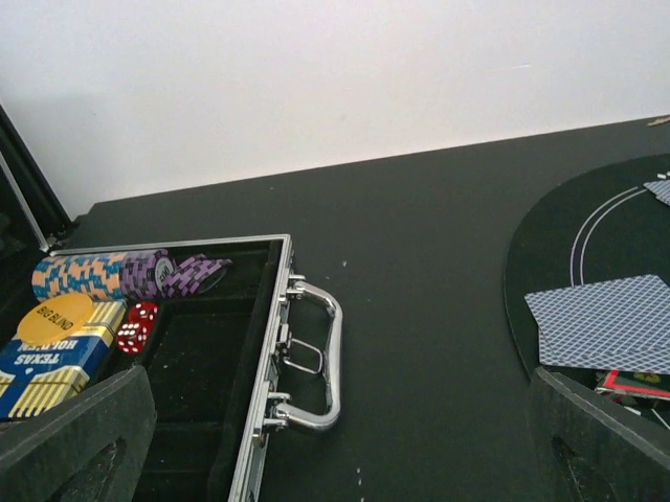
Operator: Depth reading at pixel [209, 344]?
Robot: It's 27.4 cm away.
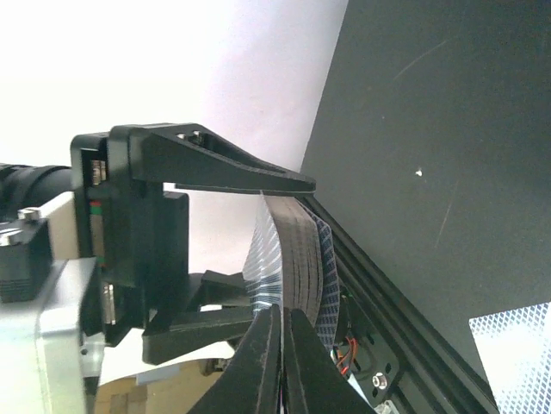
Operator: Depth reading at pixel [335, 122]?
Robot: It's 47.8 cm away.
